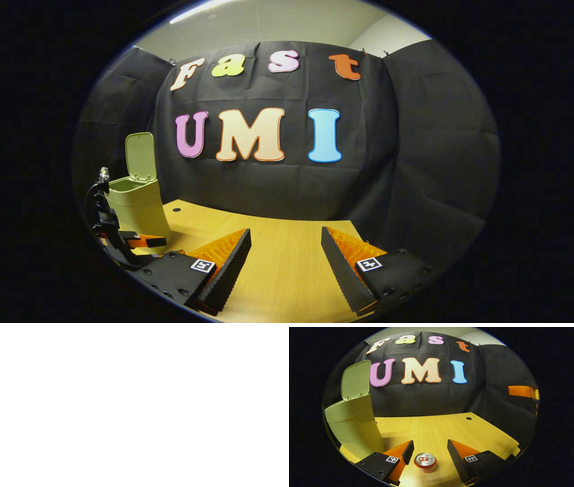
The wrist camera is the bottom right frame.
Along the viewing direction, how far away is the wooden desk located at column 444, row 428?
a: 0.792 metres
b: 1.348 metres
c: 0.465 metres
d: 2.294 metres
=> c
distance the wooden desk located at column 444, row 428 and the spot at column 426, row 385
a: 0.100 metres
b: 0.412 metres
c: 0.203 metres
=> b
Is the spot at column 441, row 432 or the spot at column 426, row 385 the nearer one?
a: the spot at column 441, row 432
b: the spot at column 426, row 385
=> a
Is the spot at column 396, row 369 or the spot at column 464, row 368 the nearer one?
a: the spot at column 464, row 368
b: the spot at column 396, row 369
=> b
Kindly provide the distance between the spot at column 424, row 370 and the spot at column 403, row 361.
a: 0.219 metres
b: 0.390 metres
=> a
